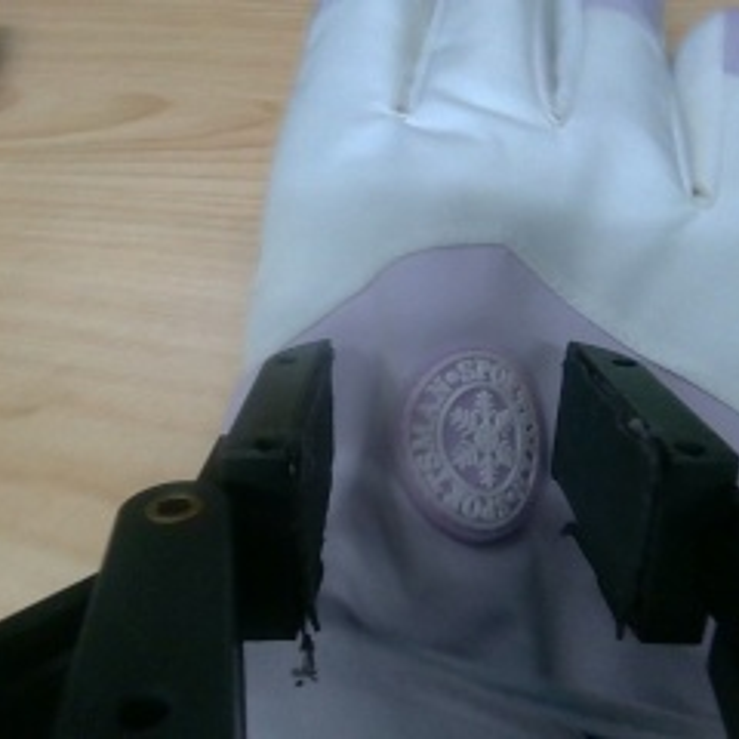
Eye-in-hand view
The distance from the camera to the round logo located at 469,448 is 0.101 meters.
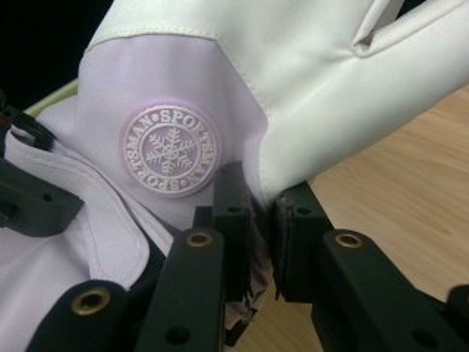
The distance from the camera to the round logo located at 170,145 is 0.087 meters.
